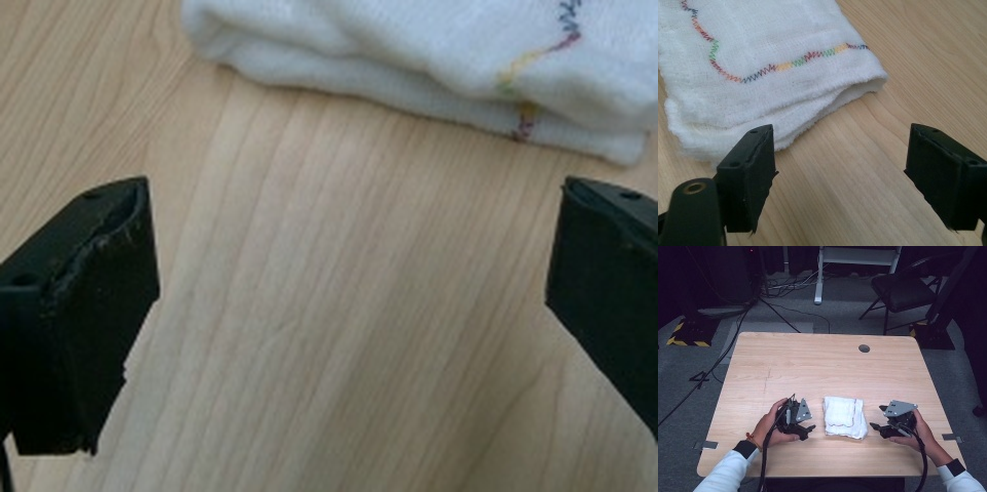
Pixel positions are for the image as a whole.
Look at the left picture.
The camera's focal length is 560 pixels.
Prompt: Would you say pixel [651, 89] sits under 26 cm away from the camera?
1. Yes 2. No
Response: 1

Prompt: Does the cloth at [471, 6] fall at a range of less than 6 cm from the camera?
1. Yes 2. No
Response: 2

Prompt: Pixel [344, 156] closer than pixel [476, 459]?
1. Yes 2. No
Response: 2

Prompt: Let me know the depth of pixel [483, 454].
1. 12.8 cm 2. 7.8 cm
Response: 1

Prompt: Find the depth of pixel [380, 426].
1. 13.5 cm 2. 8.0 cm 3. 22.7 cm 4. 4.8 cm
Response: 1

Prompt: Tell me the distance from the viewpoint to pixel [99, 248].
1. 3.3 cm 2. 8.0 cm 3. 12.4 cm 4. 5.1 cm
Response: 2

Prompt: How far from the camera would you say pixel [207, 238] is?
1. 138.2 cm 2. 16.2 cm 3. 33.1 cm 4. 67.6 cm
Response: 2

